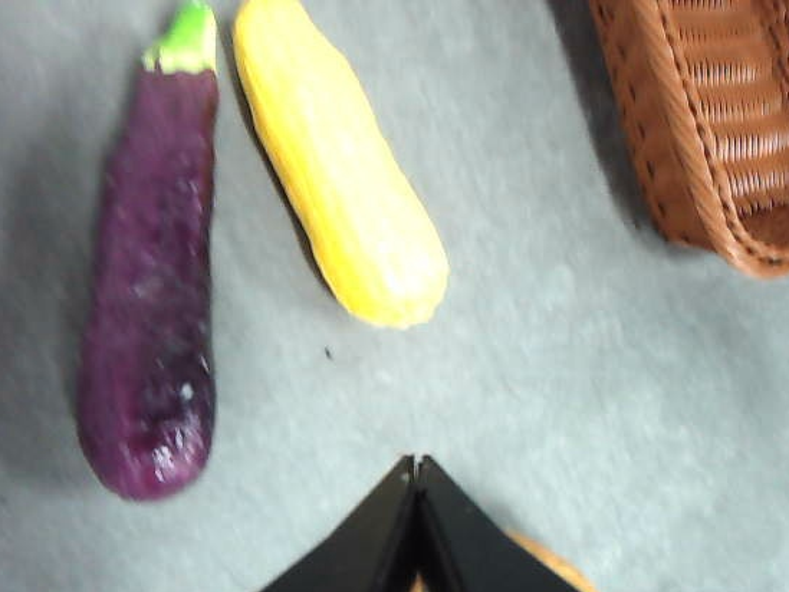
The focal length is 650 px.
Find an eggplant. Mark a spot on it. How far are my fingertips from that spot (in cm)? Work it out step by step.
Where the fingertips would meet: pixel (415, 477), depth ~ 13.3 cm
Eggplant: pixel (150, 288), depth ~ 20.5 cm
Forward = object depth - fingertip depth = 20.5 - 13.3 = 7.2 cm
Right of the fingertips ~ -8.3 cm
Down from the fingertips ~ -4.5 cm
Total distance = sqrt(forward**2 + right**2 + down**2) = sqrt(7.2**2 + (-8.3)**2 + (-4.5)**2) = 11.9 cm
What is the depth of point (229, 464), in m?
0.238
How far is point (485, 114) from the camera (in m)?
0.315
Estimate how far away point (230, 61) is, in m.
0.265
